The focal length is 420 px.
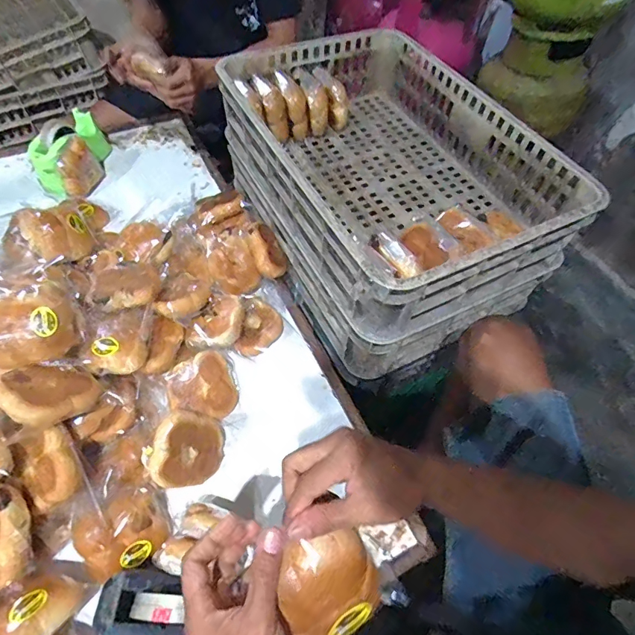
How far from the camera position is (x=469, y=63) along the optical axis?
1.15 metres

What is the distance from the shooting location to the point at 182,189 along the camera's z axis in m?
1.00

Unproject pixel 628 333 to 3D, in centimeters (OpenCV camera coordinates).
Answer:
(77.9, 4.0, 106.3)

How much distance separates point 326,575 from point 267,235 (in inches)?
22.39

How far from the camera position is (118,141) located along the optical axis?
3.542ft

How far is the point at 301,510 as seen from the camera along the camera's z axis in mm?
343

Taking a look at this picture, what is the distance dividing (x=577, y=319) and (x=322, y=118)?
0.81m

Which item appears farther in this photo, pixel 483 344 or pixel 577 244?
pixel 577 244

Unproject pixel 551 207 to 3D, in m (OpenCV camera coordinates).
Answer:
(0.383, -0.180, 0.697)

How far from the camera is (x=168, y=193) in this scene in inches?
39.18

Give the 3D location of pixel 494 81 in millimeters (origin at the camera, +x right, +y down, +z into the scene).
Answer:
(468, -624, 1124)

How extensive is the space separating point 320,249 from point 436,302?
0.19m

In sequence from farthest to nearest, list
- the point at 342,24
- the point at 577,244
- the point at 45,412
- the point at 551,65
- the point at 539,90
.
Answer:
1. the point at 342,24
2. the point at 577,244
3. the point at 539,90
4. the point at 551,65
5. the point at 45,412

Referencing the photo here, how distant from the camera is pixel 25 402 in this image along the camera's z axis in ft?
1.75

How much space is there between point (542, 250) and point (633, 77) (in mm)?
494

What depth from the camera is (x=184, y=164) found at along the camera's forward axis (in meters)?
1.05

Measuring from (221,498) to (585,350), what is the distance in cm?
91.9

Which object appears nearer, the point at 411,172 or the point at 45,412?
the point at 45,412

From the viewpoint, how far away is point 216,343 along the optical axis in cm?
72.0

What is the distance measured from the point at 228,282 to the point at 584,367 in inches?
34.35

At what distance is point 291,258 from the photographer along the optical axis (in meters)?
0.79

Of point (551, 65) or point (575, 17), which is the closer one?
point (575, 17)

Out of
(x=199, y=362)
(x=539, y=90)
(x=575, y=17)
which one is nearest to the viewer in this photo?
(x=199, y=362)
